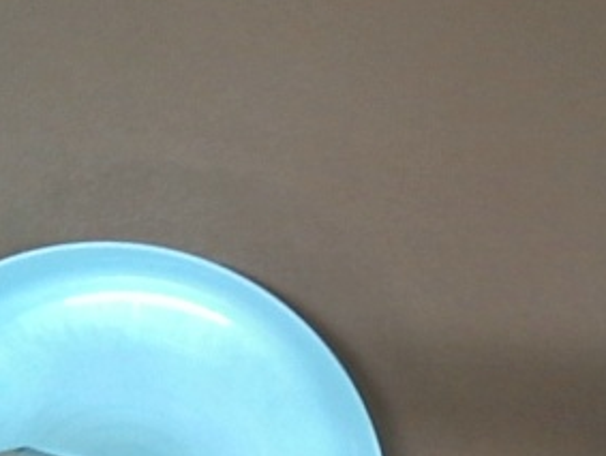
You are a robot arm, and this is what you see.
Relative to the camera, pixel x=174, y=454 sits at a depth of 29 cm.
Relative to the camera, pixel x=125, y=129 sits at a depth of 31 cm.
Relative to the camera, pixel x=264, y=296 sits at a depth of 28 cm.
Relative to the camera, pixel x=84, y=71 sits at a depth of 31 cm.
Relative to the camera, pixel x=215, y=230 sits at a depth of 30 cm.
